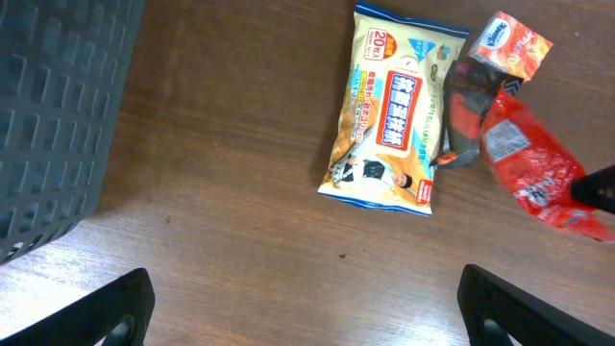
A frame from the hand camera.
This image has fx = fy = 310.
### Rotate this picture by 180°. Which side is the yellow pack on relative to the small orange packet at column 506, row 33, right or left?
Right.

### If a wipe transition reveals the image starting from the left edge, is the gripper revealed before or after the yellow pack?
Before.

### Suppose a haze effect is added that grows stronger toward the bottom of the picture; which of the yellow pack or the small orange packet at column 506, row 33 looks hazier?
The yellow pack.

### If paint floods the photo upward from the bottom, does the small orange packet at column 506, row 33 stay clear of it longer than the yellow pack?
Yes.

